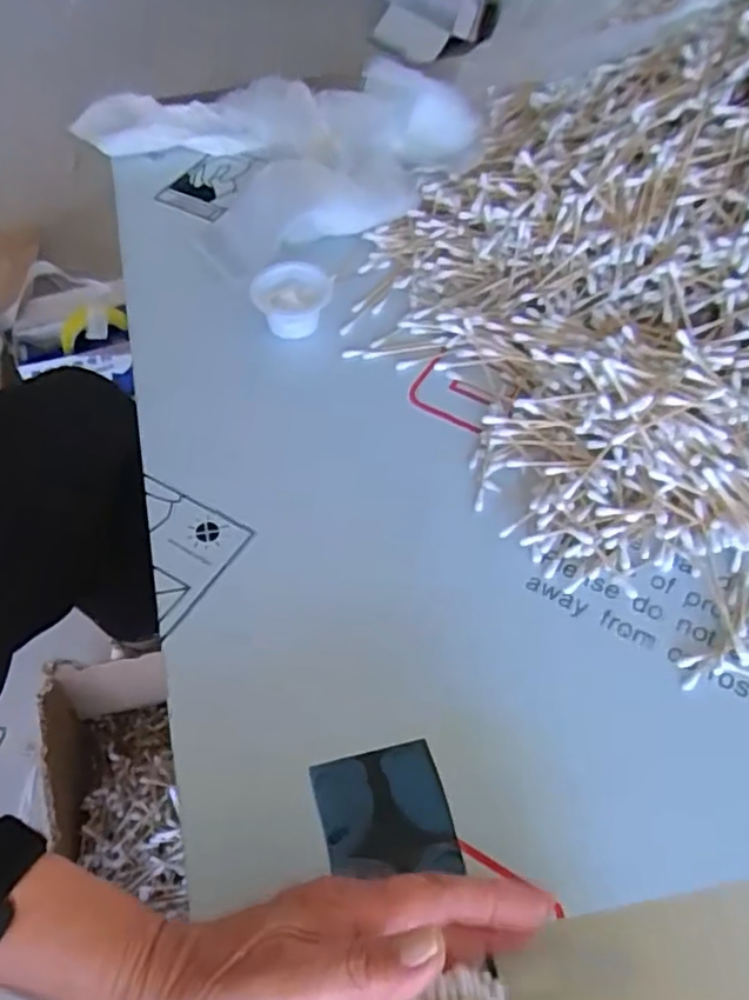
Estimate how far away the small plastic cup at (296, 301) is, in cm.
52.3
